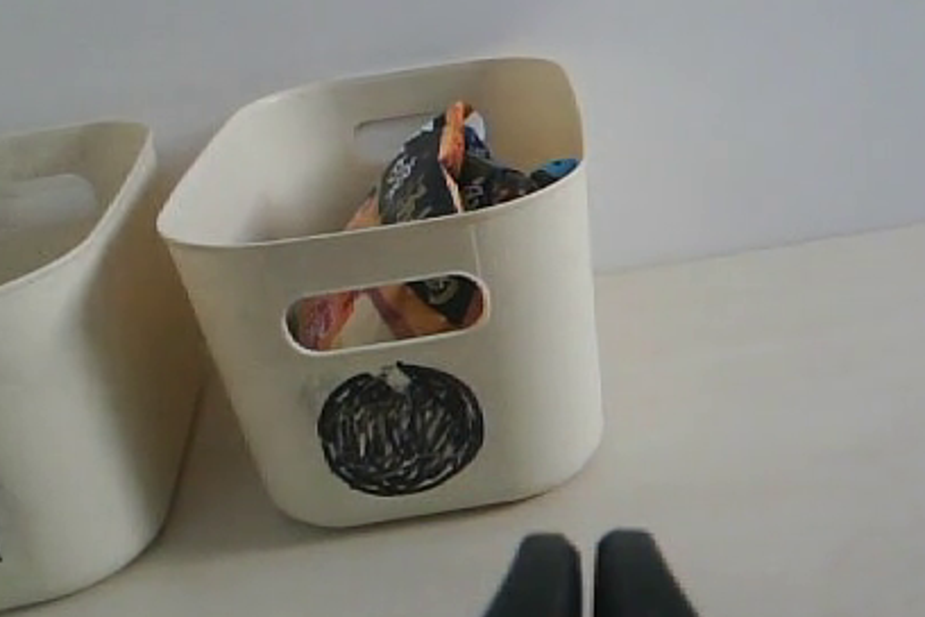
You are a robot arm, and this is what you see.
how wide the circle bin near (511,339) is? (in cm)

Probably around 15.9cm.

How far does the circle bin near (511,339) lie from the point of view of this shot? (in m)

About 0.447m.

